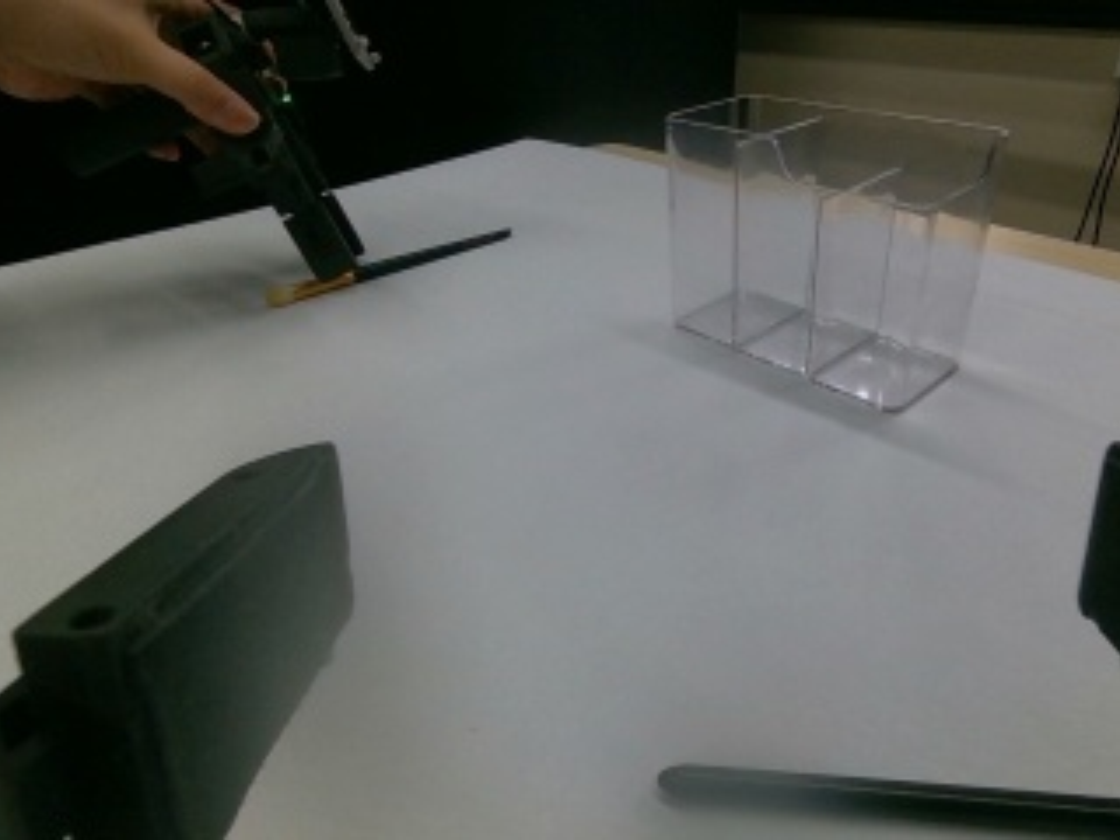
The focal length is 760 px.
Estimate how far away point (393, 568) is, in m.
0.243
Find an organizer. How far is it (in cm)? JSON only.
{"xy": [831, 197], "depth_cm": 28.0}
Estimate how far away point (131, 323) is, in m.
0.412
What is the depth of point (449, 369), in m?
0.353
